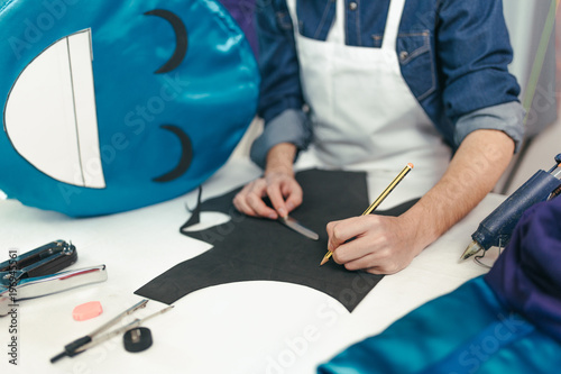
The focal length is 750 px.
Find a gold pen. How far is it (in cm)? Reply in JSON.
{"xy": [377, 201], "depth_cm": 109.7}
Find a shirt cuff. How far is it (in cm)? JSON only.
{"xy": [494, 121], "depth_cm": 124.4}
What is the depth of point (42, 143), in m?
1.172
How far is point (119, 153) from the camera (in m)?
1.249
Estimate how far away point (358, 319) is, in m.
0.980
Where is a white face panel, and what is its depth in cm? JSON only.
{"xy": [58, 113], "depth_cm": 117.5}
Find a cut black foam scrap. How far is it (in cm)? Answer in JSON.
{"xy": [276, 244], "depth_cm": 116.1}
